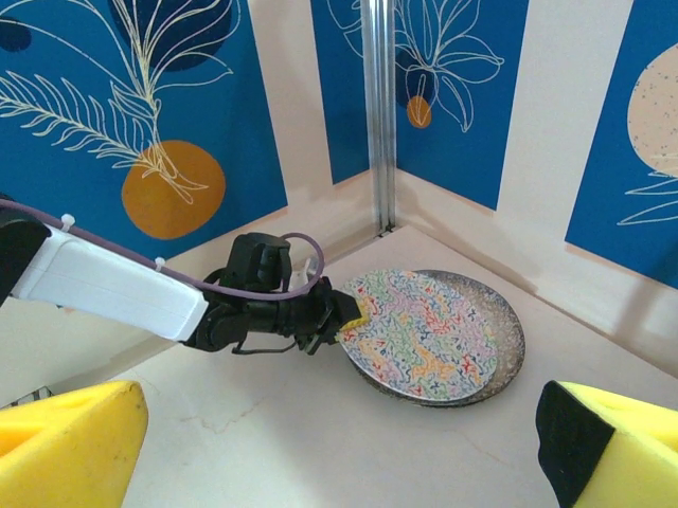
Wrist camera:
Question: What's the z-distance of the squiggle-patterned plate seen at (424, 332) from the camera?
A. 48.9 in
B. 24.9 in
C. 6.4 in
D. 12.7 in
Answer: B

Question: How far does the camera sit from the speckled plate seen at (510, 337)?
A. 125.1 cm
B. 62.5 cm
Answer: B

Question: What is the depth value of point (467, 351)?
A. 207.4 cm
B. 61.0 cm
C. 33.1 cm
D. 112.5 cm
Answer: B

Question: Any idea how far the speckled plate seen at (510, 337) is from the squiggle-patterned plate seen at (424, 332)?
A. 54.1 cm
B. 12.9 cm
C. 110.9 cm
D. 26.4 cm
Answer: B

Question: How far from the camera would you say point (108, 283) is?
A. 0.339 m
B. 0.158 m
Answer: A

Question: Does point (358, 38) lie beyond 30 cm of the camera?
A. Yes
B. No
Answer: A

